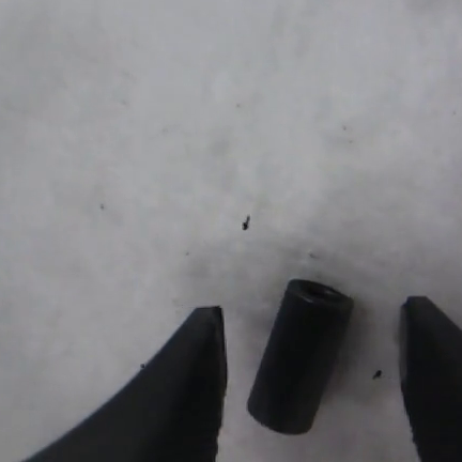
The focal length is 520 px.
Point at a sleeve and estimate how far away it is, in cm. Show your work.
Position in the image: (301, 371)
Edges: (275, 431), (324, 285)
Apparent size = sqrt((324 - 275)^2 + (431 - 285)^2) = 154 px
Real size ≈ 3.7 cm
Depth = focal length * real size / apparent size = 520 * 3.7 / 154 = 12.5 cm
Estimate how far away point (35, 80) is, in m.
0.15
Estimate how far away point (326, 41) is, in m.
0.14
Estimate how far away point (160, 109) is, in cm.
14.5
